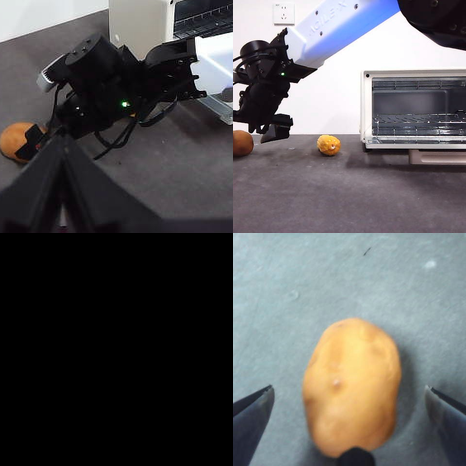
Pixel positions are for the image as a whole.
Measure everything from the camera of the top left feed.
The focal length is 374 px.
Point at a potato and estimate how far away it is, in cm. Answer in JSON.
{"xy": [15, 139], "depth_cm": 59.1}
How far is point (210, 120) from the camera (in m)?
0.66
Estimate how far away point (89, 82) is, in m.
0.46
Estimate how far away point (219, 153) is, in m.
0.59
